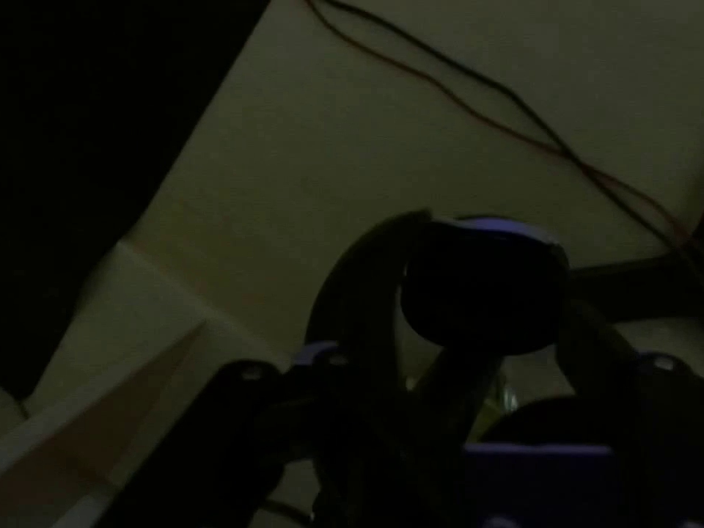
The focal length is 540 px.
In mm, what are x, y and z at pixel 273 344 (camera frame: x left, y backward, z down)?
(80, -550, 82)

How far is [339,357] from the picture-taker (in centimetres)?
12.3

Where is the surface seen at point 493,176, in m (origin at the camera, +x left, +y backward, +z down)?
(-0.122, -0.462, -0.076)

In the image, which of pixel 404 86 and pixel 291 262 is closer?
pixel 404 86

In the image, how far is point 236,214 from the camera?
20.62 inches

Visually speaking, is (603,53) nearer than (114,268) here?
Yes

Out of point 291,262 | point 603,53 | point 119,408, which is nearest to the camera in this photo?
point 603,53

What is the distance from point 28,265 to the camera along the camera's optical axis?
0.576 m

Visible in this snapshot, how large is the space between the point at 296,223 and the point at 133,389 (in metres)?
0.203

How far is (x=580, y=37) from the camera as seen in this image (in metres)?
0.418

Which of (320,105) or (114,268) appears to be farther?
(114,268)

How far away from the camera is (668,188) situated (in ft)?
1.418

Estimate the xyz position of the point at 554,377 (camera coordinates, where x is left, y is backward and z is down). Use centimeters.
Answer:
(-17.9, -47.2, 10.1)

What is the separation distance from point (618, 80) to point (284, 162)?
0.951 ft

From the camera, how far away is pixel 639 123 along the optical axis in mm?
425

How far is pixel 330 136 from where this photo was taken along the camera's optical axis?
0.485 meters

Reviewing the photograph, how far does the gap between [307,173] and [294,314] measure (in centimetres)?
14.1

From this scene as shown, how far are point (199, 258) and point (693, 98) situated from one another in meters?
0.455

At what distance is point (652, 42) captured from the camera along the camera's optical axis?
40.9cm

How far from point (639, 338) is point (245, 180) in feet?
1.252

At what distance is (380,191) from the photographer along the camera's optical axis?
19.18 inches

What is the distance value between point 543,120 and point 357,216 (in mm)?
180

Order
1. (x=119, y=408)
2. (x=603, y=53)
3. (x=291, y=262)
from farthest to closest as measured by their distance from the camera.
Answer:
(x=291, y=262) → (x=119, y=408) → (x=603, y=53)
